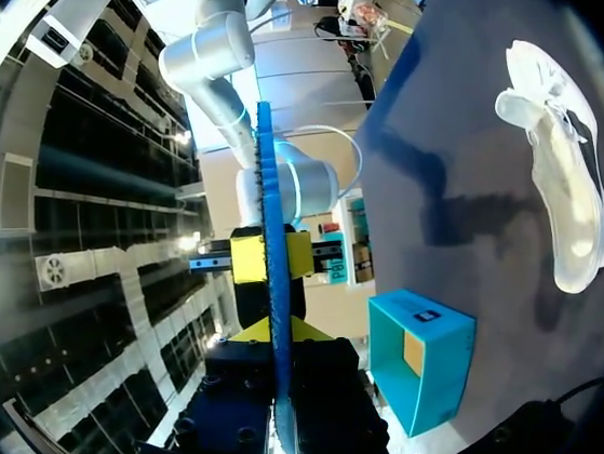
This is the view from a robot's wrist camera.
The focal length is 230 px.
Along the viewing direction, how far away is the point at <371, 150>? -> 82 cm
Along the viewing direction, how far away is the point at <246, 94>? -> 164 cm
Along the viewing direction, how far away is the point at <158, 389>? -> 344 cm
Along the viewing direction, how far away is the point at <178, 304>? -> 512 cm
Along the viewing direction, how far away is the point at <383, 66>? -> 169 cm
Along the viewing direction, how far away is the point at <174, 315>? -> 485 cm
the camera and the point at <193, 209> more than 400 cm apart? -> yes
